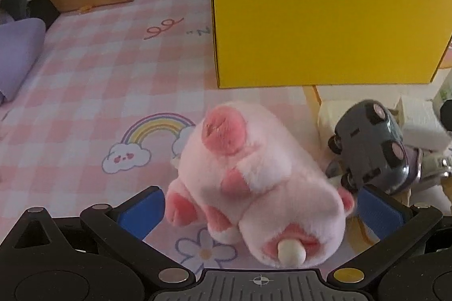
Which way should the wrist camera pan, left or right, to bring the grey toy car to the middle of the image?
Right

If paper is unrolled rightward across the image from beyond both, which of the pink plush pig or the grey toy car vanishes under it second?
The grey toy car

